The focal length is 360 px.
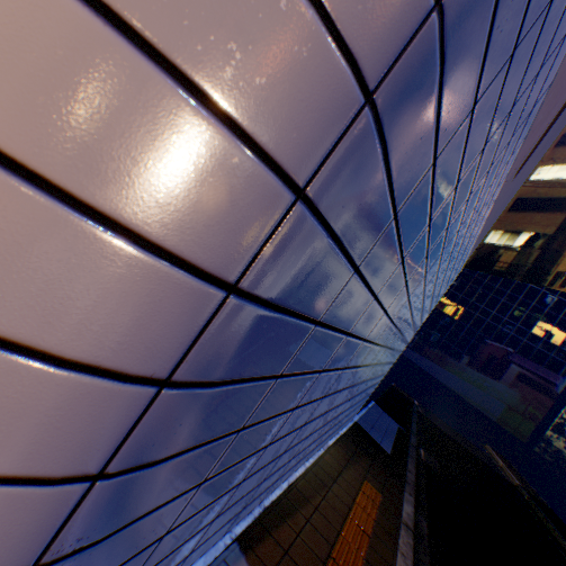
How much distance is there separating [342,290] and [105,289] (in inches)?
40.5

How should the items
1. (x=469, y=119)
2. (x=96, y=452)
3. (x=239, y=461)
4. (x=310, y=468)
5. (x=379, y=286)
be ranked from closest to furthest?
(x=96, y=452), (x=469, y=119), (x=239, y=461), (x=379, y=286), (x=310, y=468)

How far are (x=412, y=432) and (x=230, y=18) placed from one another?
44.0 feet

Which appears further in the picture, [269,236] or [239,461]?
[239,461]

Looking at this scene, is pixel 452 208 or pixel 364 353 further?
pixel 364 353

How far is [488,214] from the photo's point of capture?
5.64 metres

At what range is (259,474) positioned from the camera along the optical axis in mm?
2588

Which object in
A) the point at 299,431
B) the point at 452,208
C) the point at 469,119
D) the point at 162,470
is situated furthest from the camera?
the point at 299,431

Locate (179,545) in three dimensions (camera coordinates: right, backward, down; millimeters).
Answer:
(-531, -1904, 1346)

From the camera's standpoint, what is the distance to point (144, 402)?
2.83 ft

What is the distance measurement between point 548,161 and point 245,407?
3625 cm

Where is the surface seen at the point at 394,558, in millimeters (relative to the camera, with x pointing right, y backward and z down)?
(1334, -4364, 3282)

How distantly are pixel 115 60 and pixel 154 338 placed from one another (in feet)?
1.71

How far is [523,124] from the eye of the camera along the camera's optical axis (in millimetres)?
2853

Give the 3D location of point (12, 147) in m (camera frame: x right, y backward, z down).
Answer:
(-0.42, -0.56, -0.21)

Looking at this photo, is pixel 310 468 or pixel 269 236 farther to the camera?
pixel 310 468

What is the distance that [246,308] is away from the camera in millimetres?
947

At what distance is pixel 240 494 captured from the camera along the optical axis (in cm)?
245

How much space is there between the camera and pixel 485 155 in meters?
2.32

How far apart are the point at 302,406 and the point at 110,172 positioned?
81.1 inches

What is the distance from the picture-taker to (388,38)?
0.78 metres

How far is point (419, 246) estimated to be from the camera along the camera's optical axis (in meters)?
2.35

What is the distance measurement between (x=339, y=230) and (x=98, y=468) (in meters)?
0.89
